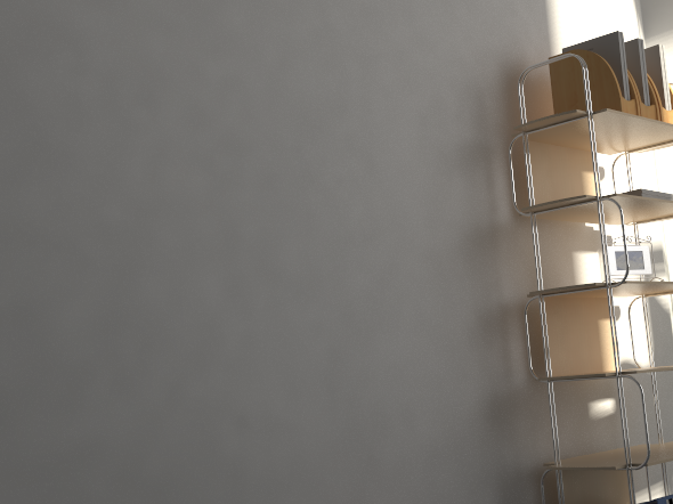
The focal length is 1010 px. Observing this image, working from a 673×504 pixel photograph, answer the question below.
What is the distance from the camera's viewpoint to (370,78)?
280 centimetres

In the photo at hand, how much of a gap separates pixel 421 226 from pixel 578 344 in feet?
2.35

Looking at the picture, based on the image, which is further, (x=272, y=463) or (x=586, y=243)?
(x=586, y=243)

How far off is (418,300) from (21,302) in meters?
1.13

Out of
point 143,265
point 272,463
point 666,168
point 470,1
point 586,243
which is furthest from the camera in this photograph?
point 666,168

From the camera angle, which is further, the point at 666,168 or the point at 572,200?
the point at 666,168

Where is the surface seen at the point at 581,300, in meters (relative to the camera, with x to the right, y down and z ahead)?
(0.79, 0.16, 3.21)

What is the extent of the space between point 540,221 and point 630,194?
331 millimetres

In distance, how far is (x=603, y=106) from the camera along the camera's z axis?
3018 mm

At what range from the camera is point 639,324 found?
355cm

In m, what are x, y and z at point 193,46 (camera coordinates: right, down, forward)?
(-0.34, -0.49, 2.41)

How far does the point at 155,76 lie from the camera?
2326 mm

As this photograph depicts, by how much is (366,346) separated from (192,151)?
2.27 ft

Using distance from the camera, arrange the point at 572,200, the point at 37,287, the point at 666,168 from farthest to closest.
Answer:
1. the point at 666,168
2. the point at 572,200
3. the point at 37,287

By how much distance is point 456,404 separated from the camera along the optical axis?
2846mm

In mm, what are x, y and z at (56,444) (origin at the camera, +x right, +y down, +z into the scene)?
(-545, 375, 2056)

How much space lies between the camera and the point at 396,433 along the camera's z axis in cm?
267

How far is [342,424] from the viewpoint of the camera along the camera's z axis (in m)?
2.56

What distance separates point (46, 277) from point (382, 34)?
1242 mm

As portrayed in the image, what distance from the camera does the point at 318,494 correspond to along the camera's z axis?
2.48 meters

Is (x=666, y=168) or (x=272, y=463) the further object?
(x=666, y=168)

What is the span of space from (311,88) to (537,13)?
1.14 metres

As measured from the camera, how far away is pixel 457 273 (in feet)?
9.61
